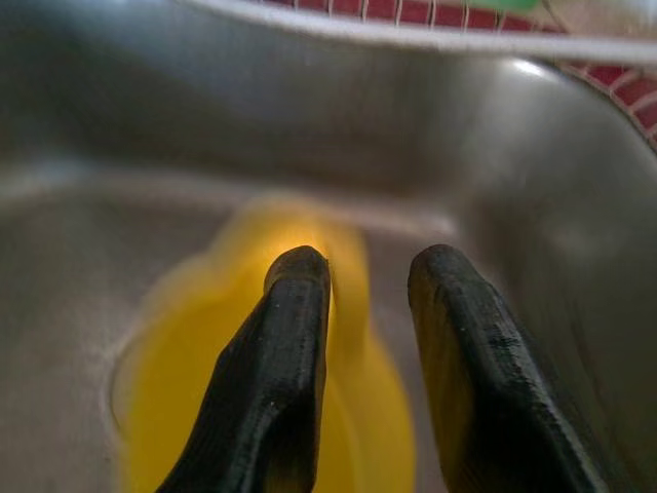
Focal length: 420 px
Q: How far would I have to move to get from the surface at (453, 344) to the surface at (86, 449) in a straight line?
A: 0.219 meters.
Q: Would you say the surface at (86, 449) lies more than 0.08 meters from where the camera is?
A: Yes.
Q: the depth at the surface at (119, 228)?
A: 0.293 meters.
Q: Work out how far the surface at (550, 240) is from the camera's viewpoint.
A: 0.228 meters.
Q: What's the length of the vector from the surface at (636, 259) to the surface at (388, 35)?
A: 0.161 meters.
